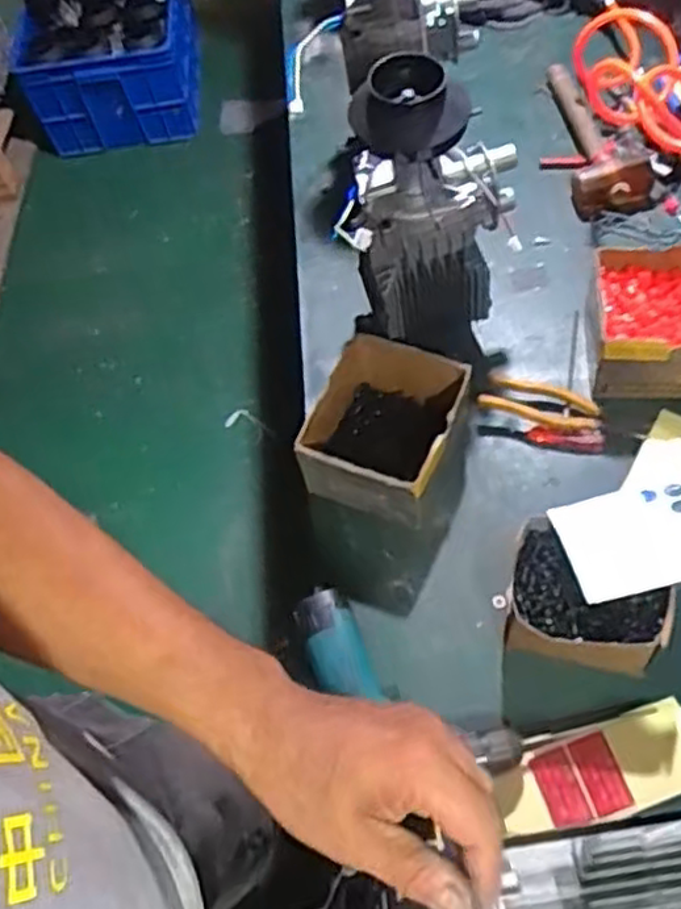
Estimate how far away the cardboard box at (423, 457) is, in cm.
83.9
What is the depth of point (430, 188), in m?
0.771
